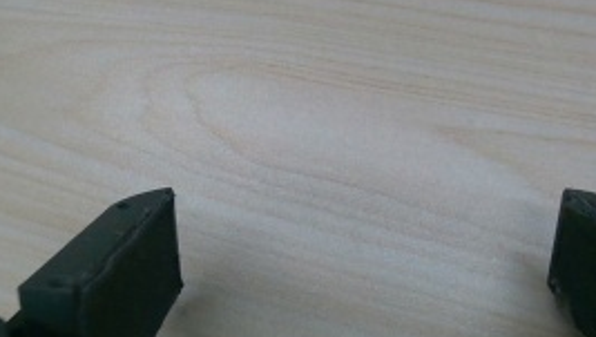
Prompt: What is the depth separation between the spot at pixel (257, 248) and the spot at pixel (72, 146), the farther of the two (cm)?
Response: Approx. 2.0 centimeters

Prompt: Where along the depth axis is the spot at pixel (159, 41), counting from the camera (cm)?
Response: Approx. 14.9 centimeters

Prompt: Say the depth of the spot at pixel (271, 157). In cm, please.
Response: Approx. 12.3 centimeters

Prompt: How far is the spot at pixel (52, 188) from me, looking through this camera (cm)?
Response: Approx. 12.4 centimeters

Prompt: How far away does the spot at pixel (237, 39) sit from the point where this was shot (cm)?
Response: Approx. 14.6 centimeters

